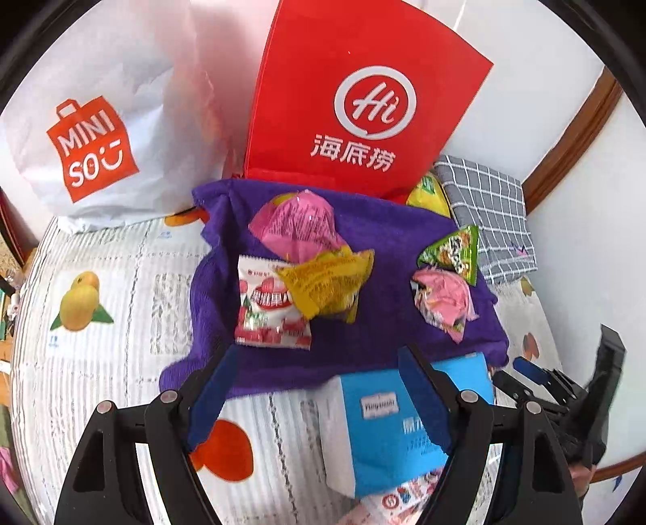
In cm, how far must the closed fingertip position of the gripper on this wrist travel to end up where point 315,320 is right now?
9.3

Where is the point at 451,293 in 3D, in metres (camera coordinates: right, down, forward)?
(0.141, 0.014, 0.237)

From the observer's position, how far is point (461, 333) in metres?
0.25

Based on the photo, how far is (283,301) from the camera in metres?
0.20

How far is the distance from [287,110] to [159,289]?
203 mm

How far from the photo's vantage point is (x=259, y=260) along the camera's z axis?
0.656 feet

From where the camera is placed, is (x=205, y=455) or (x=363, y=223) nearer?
(x=205, y=455)

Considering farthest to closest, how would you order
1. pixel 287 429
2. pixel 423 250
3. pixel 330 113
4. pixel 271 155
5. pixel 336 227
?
pixel 423 250, pixel 336 227, pixel 271 155, pixel 330 113, pixel 287 429

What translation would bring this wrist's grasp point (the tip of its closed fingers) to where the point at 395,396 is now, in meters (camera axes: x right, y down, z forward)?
(0.051, 0.043, 0.017)

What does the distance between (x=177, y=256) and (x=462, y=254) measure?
1.050ft

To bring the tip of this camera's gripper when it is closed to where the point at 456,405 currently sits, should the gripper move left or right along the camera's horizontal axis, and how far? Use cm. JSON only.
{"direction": "right", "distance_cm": 4.6}

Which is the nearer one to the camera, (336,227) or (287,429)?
(287,429)

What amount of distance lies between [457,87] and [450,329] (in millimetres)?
270

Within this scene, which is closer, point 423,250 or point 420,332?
point 420,332

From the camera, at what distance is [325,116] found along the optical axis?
7.94 inches

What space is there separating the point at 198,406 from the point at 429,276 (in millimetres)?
237

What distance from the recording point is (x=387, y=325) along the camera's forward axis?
0.24 metres

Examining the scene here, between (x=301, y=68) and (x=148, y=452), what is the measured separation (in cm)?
33.5

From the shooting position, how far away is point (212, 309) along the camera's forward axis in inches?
6.60

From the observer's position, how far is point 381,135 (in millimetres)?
226

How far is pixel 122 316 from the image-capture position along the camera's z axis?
170 millimetres

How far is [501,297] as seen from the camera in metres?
0.35

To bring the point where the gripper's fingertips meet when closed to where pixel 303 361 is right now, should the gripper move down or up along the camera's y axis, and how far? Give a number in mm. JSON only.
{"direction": "down", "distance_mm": 33}

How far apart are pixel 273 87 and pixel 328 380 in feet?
0.80

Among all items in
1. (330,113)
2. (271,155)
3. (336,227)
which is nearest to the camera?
(330,113)

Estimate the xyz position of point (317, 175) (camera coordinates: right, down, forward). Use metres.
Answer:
(-0.001, -0.121, 0.268)

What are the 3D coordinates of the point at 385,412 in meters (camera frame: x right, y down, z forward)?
(0.043, 0.085, 0.141)
